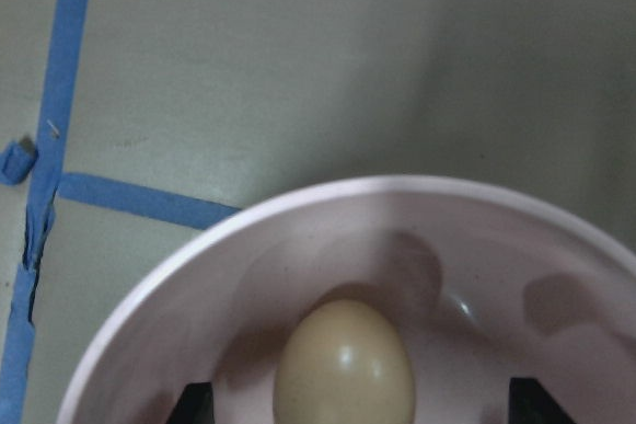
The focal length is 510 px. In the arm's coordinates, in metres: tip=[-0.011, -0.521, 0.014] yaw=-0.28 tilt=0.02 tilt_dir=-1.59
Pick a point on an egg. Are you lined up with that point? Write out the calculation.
Egg: pixel (343, 382)
Spot straight below the gripper: (357, 396)
Error right in the image ≈ -0.006 m
Error up in the image ≈ 0.013 m
Image right, in the arm's axes = (cos(yaw), sin(yaw)) = (cos(-0.28), sin(-0.28)) = (0.961, -0.276)
Image up, in the arm's axes = (-sin(yaw), cos(yaw)) = (0.276, 0.961)
Move = error right · image right + error up · image up = -0.006 · (0.961, -0.276) + 0.013 · (0.276, 0.961) = (-0.002, 0.014) m
Target = tip + move = (-0.011, -0.521) + (-0.002, 0.014) = (-0.013, -0.507) m
Distance to move = √((-0.002)² + 0.014²) = 0.014 m
Lined up (within 0.02 m)? 0.014 < 0.02, so yes
